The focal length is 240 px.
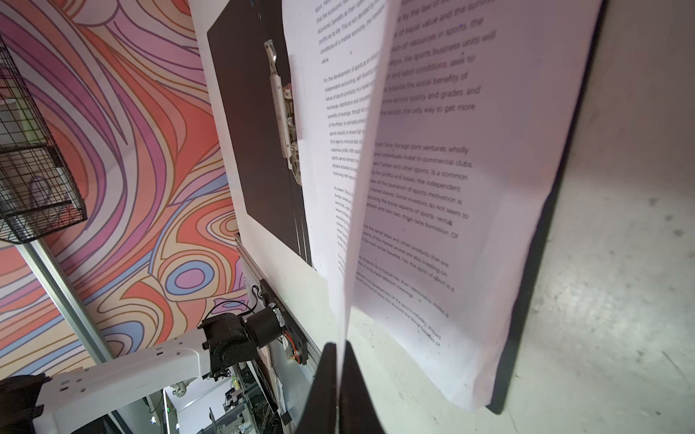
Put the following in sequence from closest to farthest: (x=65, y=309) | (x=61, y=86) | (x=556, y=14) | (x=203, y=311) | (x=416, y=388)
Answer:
(x=556, y=14), (x=416, y=388), (x=61, y=86), (x=65, y=309), (x=203, y=311)

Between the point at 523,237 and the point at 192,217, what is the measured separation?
70.1cm

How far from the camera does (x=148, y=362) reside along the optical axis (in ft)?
1.203

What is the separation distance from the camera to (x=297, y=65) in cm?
21.9

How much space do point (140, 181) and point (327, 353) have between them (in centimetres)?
65.4

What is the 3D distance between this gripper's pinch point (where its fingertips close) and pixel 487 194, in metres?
0.101

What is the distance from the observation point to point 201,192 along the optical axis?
2.078 feet

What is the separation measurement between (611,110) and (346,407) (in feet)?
0.404

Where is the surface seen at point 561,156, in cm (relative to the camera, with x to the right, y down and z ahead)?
(9.0, -2.2, 9.7)

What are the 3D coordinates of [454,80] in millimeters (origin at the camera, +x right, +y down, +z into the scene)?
(59, -62, 119)

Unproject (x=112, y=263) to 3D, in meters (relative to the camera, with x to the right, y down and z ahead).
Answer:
(-0.519, 0.105, 0.570)

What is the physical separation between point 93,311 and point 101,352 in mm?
98

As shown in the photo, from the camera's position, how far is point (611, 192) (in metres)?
0.089

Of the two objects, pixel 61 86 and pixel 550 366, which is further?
pixel 61 86

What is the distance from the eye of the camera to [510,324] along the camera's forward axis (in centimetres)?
13.0

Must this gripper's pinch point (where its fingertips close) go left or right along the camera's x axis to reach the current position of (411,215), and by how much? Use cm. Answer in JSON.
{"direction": "right", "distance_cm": 5.2}

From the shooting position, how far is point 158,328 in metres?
0.678

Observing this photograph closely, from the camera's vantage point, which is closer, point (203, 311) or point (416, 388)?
point (416, 388)

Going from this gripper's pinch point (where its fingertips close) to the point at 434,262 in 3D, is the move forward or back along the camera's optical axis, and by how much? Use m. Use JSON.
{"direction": "forward", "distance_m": 0.062}

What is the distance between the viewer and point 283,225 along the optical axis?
36.4cm

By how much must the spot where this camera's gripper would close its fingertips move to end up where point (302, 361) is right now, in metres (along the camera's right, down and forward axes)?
(-0.058, 0.202, 0.359)

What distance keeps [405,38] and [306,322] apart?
0.384m

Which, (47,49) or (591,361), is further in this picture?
(47,49)

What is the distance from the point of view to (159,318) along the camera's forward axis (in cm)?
67.1

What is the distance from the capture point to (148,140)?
541 mm

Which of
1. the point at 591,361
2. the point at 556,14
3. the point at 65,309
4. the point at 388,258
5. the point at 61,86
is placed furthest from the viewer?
the point at 65,309

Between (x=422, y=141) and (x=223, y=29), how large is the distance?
0.363m
